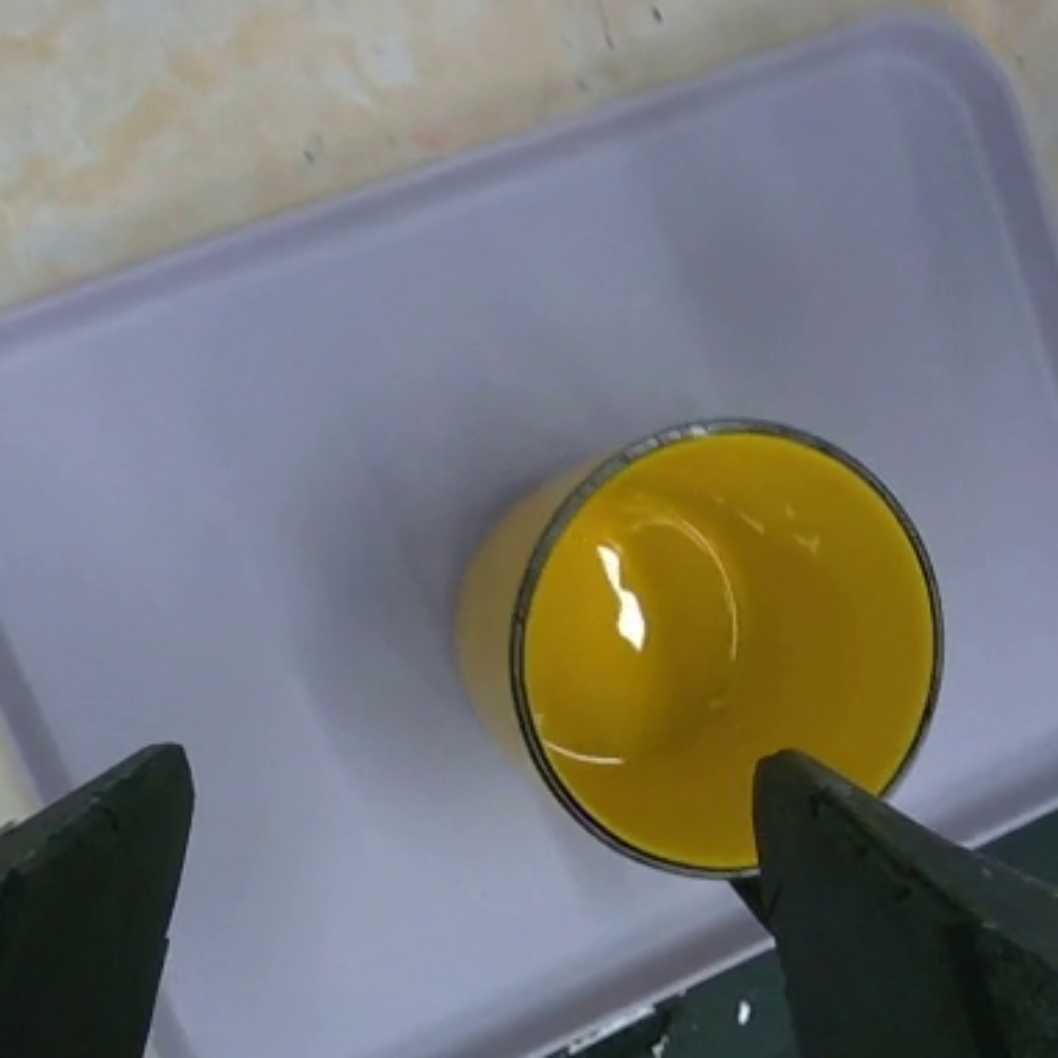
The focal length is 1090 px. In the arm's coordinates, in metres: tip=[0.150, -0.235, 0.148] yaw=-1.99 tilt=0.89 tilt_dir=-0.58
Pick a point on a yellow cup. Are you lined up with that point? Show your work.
Yellow cup: pixel (709, 601)
Where the gripper would land, going straight down: (382, 712)
Error right in the image ≈ 0.086 m
Error up in the image ≈ 0.028 m
Image right, in the arm's axes = (cos(yaw), sin(yaw)) = (cos(-1.99), sin(-1.99)) = (-0.407, -0.913)
Image up, in the arm's axes = (-sin(yaw), cos(yaw)) = (0.913, -0.407)
Move = error right × image right + error up × image up = 0.086 × (-0.407, -0.913) + 0.028 × (0.913, -0.407) = (-0.009, -0.090) m
Goal = tip + move = (0.150, -0.235) + (-0.009, -0.090) = (0.141, -0.325) m
Distance to move = √((-0.009)² + (-0.090)²) = 0.090 m
Lined up (within 0.02 m)? 0.090 ≥ 0.02, so no
